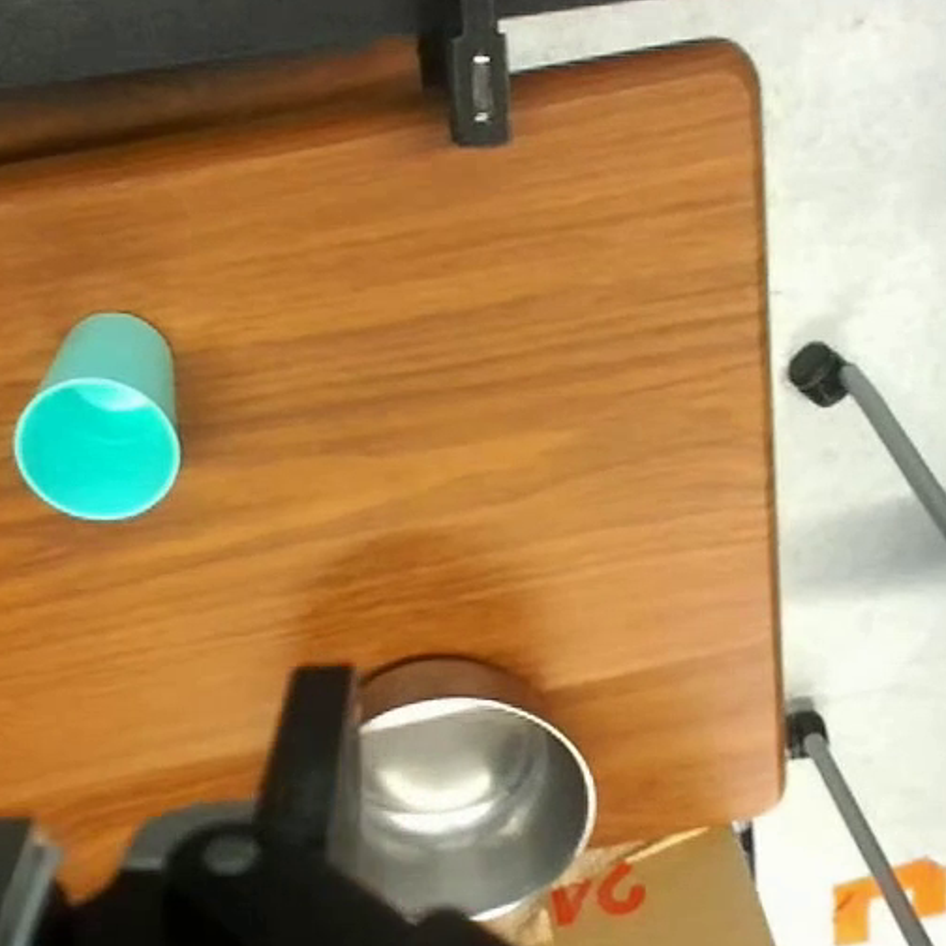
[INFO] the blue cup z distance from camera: 16.6 inches.
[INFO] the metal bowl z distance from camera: 23.1 inches.
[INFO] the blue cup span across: 1.9 inches.
